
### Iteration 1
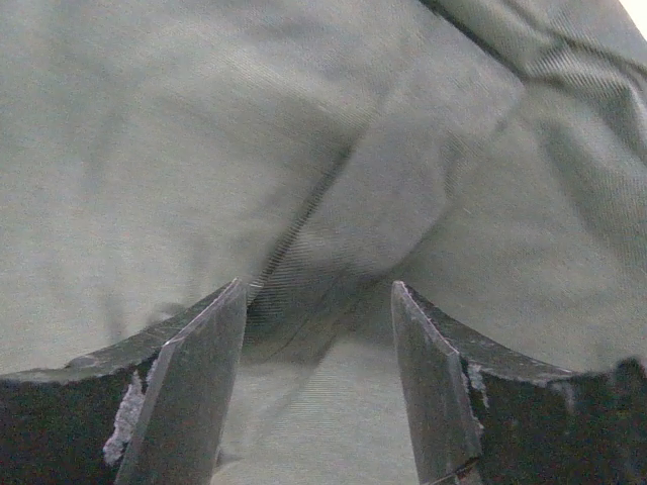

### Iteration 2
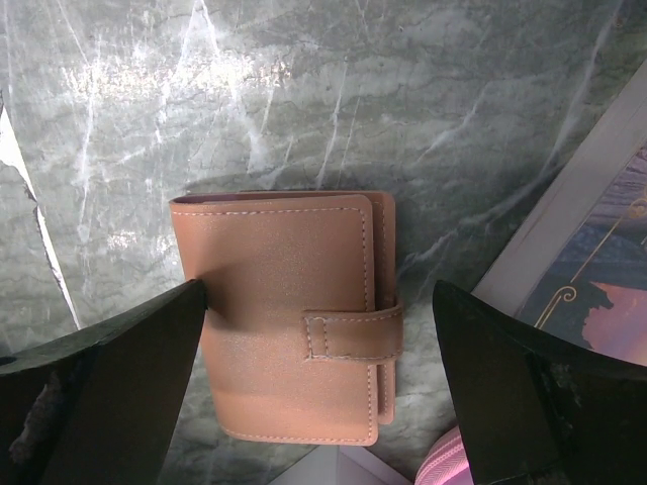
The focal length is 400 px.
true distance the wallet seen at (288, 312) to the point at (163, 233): 6.2 cm
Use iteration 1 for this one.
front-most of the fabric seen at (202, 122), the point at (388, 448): the fabric seen at (202, 122)
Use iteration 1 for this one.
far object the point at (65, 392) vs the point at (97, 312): the point at (97, 312)
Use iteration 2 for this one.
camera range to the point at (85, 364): 7.9 cm
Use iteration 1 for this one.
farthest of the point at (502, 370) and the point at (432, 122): the point at (432, 122)
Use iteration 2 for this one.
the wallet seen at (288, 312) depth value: 13.9 cm
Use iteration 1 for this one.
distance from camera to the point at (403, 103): 14.8 cm
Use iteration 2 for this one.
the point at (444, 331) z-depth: 13.3 cm
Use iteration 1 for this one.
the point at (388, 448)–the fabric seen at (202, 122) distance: 17.3 cm
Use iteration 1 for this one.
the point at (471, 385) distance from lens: 6.3 cm
